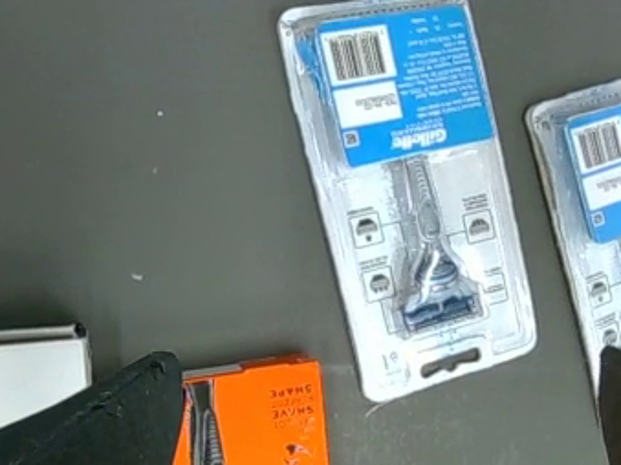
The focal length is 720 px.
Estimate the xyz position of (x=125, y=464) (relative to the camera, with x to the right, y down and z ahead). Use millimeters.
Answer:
(-30, 38, 120)

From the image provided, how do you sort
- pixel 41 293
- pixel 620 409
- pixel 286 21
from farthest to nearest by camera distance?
pixel 286 21, pixel 41 293, pixel 620 409

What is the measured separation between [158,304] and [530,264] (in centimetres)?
19.8

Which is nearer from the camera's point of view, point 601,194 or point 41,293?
point 41,293

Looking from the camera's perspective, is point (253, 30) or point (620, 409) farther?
point (253, 30)

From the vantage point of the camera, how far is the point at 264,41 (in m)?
0.35

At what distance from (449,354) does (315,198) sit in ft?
0.35

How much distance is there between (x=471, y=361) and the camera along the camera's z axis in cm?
37.4

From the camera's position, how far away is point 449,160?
1.212ft

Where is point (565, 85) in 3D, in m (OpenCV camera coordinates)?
(0.142, -0.082, 0.393)

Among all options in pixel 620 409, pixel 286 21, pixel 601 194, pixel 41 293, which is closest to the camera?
pixel 620 409

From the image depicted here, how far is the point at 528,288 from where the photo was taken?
1.259ft

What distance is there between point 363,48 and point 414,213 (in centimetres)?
8.5

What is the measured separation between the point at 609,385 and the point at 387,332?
0.23 metres

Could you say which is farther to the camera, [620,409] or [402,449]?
[402,449]

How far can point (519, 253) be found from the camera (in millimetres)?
380

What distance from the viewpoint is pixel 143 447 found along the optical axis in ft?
0.42

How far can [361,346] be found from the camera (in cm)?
35.8

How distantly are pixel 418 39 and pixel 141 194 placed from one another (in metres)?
0.15

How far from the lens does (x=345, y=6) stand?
35.5 centimetres

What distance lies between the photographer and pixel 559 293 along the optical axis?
0.39 m

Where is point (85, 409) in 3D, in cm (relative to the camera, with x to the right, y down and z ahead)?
(-3.4, 2.7, 11.1)

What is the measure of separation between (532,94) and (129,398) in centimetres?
32.3
